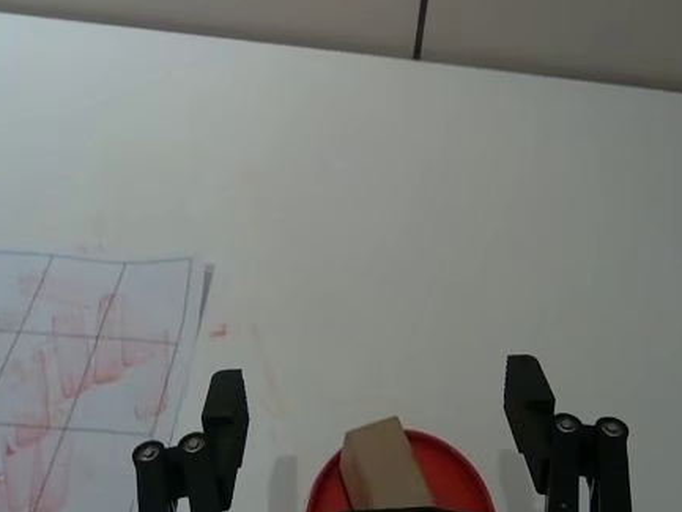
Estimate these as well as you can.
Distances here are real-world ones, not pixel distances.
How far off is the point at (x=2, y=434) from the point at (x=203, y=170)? around 5.9in
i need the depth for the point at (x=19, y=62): around 14.3in
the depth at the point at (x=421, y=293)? around 11.2in
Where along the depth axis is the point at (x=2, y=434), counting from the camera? around 9.3in
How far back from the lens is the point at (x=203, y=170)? around 12.6in
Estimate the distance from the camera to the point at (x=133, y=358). around 10.1in
